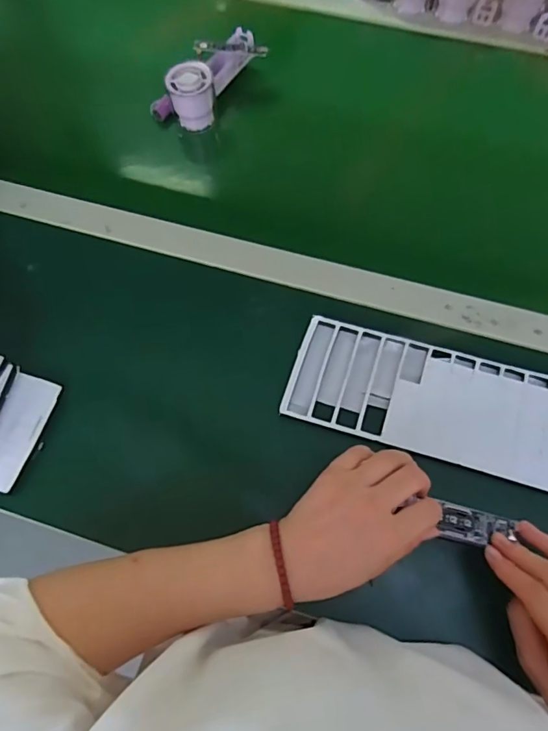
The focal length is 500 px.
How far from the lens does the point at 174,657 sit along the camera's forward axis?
32.9cm

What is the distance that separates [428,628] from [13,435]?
0.402 metres

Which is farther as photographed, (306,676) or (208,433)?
(208,433)

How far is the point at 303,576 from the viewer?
1.178ft

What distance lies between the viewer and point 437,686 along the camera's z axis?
0.316 meters

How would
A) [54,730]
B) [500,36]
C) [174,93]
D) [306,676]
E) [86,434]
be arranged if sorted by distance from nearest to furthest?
[54,730], [306,676], [86,434], [174,93], [500,36]

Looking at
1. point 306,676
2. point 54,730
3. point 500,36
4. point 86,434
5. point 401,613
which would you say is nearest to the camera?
point 54,730

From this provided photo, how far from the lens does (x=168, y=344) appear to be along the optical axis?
48.6 centimetres

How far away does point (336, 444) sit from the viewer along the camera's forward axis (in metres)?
0.461

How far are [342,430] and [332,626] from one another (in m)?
0.164

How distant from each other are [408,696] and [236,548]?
14.6 cm

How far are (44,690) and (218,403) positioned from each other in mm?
246

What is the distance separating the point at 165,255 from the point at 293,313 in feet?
0.523

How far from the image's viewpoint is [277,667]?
308mm

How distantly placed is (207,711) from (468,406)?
0.335 meters

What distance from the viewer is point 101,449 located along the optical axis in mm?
447

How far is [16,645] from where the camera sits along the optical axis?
1.020ft

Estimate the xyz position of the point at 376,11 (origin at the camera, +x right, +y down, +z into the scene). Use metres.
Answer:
(0.142, -0.490, 0.688)

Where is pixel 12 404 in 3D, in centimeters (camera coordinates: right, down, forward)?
(-24.9, 3.7, 47.3)

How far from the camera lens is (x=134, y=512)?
42.8 centimetres

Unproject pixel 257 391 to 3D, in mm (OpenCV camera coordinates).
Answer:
(-16, 25, 474)

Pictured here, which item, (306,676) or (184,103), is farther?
(184,103)

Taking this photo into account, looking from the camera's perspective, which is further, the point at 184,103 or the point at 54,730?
the point at 184,103
